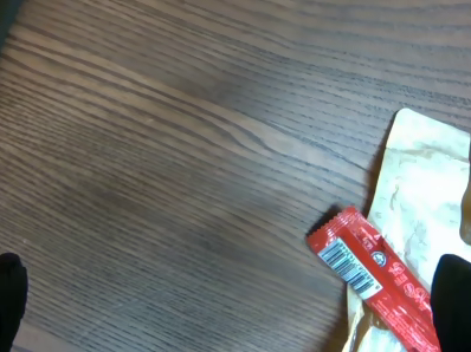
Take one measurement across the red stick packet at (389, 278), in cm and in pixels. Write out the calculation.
Real size ≈ 2.9 cm
Opposite edges: (364, 303), (404, 265)
Apparent size = √((404 - 364)² + (303 - 265)²) = 55 px
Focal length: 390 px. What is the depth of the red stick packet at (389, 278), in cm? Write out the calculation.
Distance from the camera = focal length × real size / apparent size = 390 × 2.9 / 55 = 20.6 cm
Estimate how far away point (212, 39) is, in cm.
22.7
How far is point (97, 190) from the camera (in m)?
0.22
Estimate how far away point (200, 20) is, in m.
0.23
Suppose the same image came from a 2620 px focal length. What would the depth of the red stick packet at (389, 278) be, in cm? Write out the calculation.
Distance from the camera = focal length × real size / apparent size = 2620 × 2.9 / 55 = 138.1 cm
